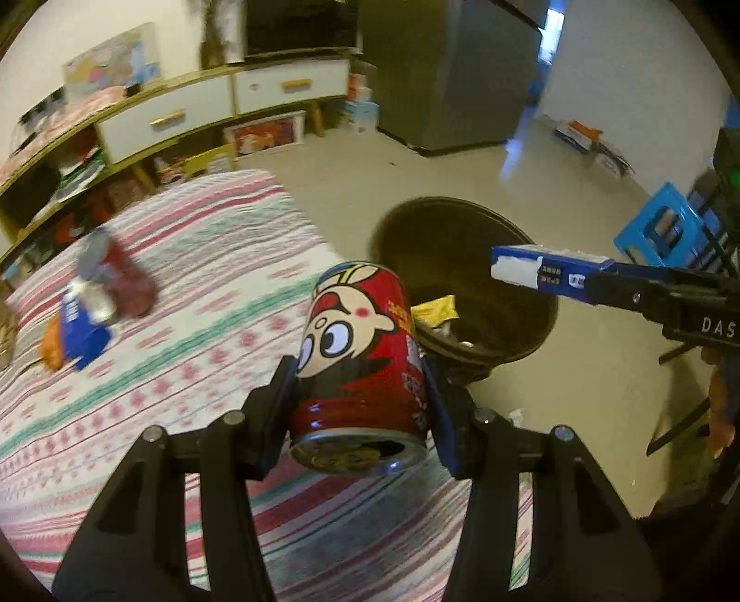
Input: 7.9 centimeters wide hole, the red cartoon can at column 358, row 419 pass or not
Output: Yes
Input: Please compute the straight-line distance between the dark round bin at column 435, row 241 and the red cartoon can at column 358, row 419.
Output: 40.0 centimeters
